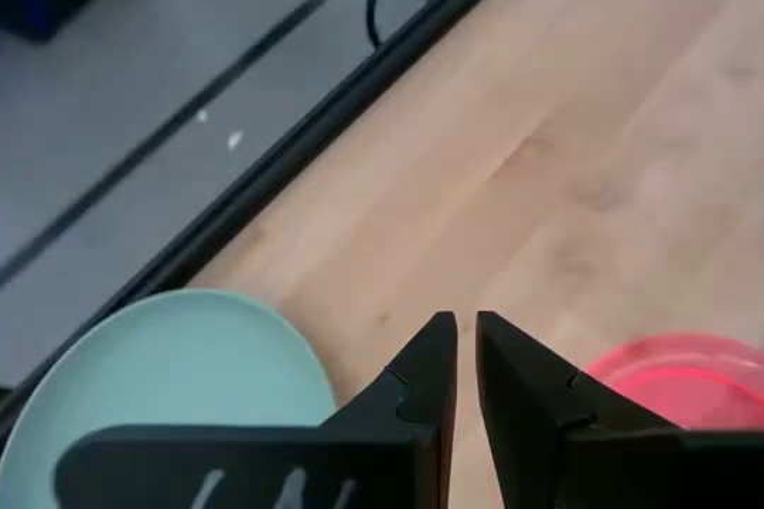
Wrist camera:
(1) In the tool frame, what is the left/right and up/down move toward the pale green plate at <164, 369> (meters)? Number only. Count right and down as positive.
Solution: -0.170, +0.105
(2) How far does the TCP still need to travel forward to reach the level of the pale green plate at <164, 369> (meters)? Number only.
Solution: 0.144
